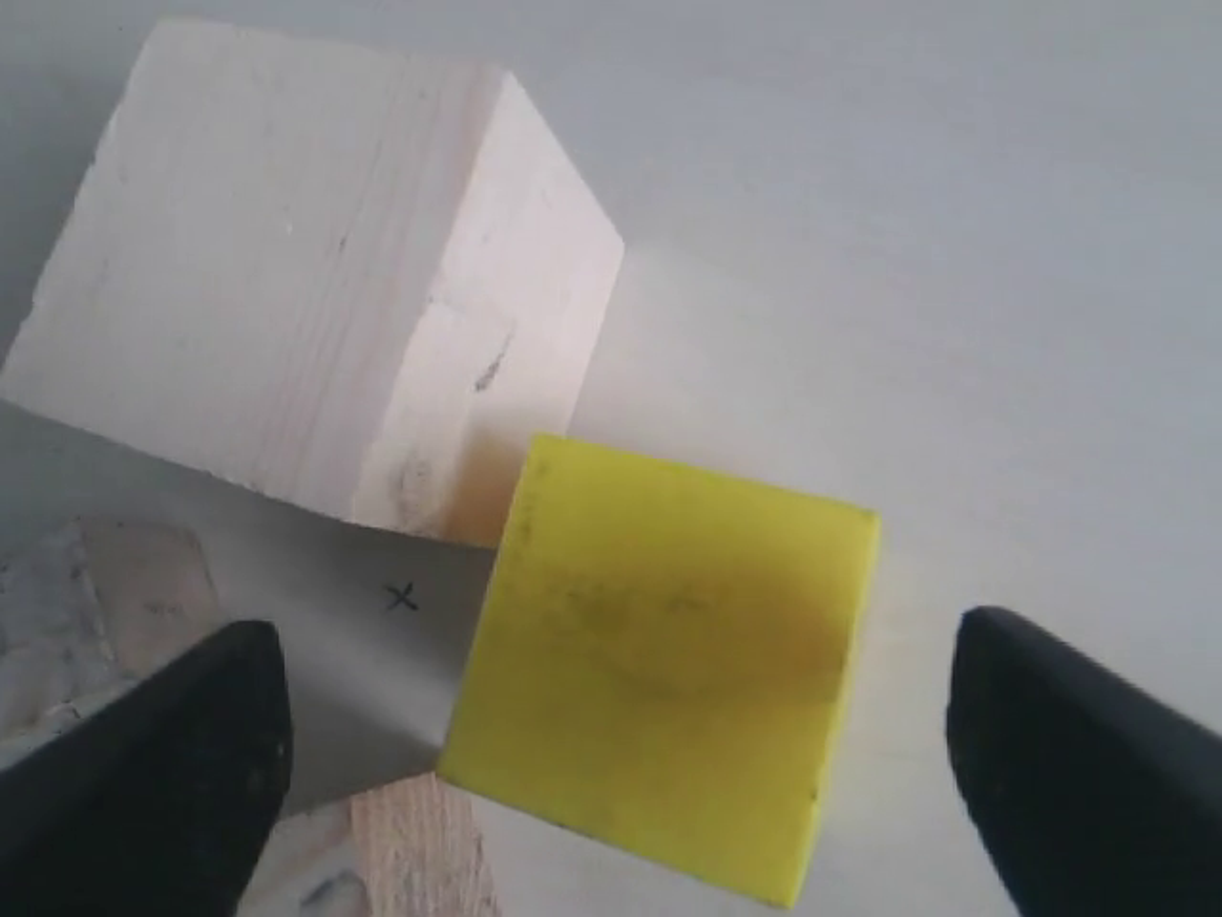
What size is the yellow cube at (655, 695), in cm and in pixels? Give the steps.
Physical size ≈ 5.8 cm
Opposite edges: (615, 843), (717, 475)
Apparent size = sqrt((717 - 615)^2 + (843 - 475)^2) = 382 px
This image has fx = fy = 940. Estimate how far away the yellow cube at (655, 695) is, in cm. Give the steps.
Distance from the camera = focal length * physical size / apparent size = 940 * 5.8 / 382 = 14.3 cm
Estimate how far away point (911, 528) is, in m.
0.196
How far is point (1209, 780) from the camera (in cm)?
8.0
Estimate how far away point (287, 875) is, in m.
0.169
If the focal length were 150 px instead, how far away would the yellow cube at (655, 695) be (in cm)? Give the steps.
Distance from the camera = focal length * physical size / apparent size = 150 * 5.8 / 382 = 2.3 cm
